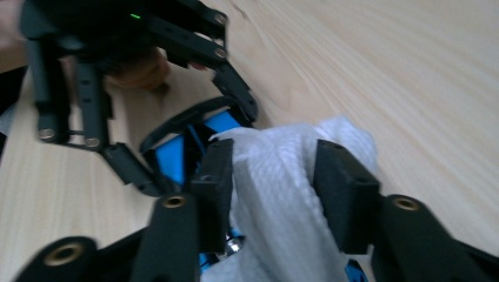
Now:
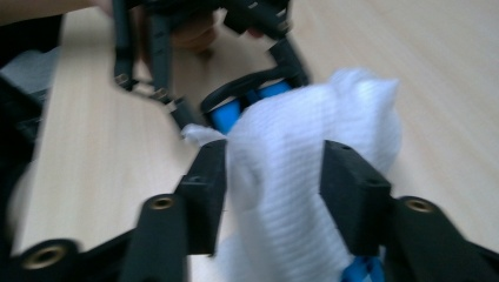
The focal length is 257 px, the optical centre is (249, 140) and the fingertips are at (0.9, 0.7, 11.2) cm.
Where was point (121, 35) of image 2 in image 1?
[41, 89]
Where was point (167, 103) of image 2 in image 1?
[103, 152]
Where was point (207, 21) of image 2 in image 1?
[150, 59]
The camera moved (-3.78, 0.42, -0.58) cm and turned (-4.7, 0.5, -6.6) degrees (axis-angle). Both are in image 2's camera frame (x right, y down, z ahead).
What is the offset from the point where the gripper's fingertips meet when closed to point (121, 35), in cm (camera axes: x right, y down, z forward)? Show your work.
Same point in image 1: (41, 89)
Lens distortion: small
Without the rotation = (41, 89) rotated by (4.7, -0.5, 6.6) degrees = (41, 42)
Shift in x = 41 - 121 = -80 px
Pixels from centre = 41 - 249 = -208 px
Depth = (focal length · move right - pixels from centre · move ahead) / shift = (257 · (-3.78) - (-208) · (-0.58)) / (-80) = (-971.46 - 120.64) / (-80) = -1092.1 / (-80) = 13.7 cm
Right of the camera = (x - centre x) · depth / focal length = (121 - 249) · 13.7 / 257 = -6.8 cm
Down from the camera = (y - centre y) · depth / focal length = (35 - 140) · 13.7 / 257 = -5.6 cm
From the fingertips = (right, down, depth) - fingertips = (-6.8, -5.6, 13.7) - (0.9, 0.7, 11.2) = (-7.7, -6.3, 2.5) cm
Between the fingers? no
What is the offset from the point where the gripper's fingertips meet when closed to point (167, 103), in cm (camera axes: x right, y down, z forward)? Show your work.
Same point in image 1: (103, 152)
Lens distortion: small
Without the rotation = (103, 152) rotated by (4.7, -0.5, 6.6) degrees = (100, 114)
Shift in x = 100 - 167 = -67 px
Pixels from centre = 100 - 249 = -149 px
Depth = (focal length · move right - pixels from centre · move ahead) / shift = (257 · (-3.78) - (-149) · (-0.58)) / (-67) = (-971.46 - 86.42) / (-67) = -1057.88 / (-67) = 15.8 cm
Right of the camera = (x - centre x) · depth / focal length = (167 - 249) · 15.8 / 257 = -5.0 cm
Down from the camera = (y - centre y) · depth / focal length = (103 - 140) · 15.8 / 257 = -2.3 cm
From the fingertips = (right, down, depth) - fingertips = (-5.0, -2.3, 15.8) - (0.9, 0.7, 11.2) = (-5.9, -3.0, 4.6) cm
Between the fingers? no
